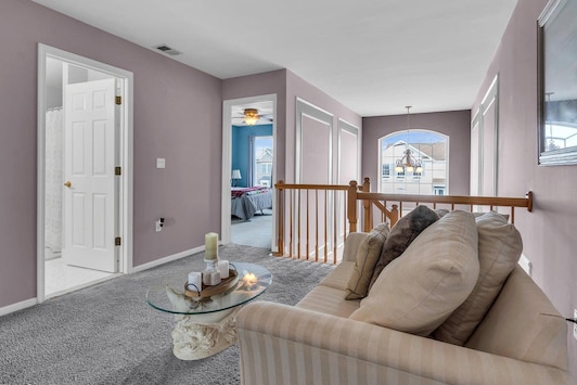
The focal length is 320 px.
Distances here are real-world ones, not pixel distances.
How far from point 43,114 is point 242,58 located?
215 centimetres

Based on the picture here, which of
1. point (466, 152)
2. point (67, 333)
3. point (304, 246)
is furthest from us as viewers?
point (466, 152)

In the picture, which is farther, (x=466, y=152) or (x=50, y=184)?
(x=466, y=152)

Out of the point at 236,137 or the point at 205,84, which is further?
the point at 236,137

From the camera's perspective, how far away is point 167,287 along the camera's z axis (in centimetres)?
182

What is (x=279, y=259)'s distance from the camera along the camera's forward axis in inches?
152

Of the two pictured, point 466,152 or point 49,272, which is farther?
point 466,152

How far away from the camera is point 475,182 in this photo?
18.4 feet

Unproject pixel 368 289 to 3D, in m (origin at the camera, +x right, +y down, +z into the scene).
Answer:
(0.39, 0.47, 1.62)

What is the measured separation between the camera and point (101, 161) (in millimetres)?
3280

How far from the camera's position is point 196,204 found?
4.19 meters

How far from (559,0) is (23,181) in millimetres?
3562

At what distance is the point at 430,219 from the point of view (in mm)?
1494

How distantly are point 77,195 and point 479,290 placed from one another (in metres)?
3.84

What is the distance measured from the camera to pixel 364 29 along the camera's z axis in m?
3.07

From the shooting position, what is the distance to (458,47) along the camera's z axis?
3534 mm

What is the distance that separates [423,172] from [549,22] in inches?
250

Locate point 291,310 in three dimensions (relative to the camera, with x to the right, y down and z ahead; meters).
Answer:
(0.01, 0.37, 1.01)

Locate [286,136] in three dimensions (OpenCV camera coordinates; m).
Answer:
(-0.03, -0.75, 4.17)

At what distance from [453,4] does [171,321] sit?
3.31 meters

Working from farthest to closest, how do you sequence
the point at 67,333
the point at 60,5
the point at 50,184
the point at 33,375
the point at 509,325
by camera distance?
the point at 50,184 > the point at 60,5 > the point at 67,333 > the point at 33,375 > the point at 509,325

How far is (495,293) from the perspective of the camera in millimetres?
1074

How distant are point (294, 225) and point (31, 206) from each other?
2.88 meters
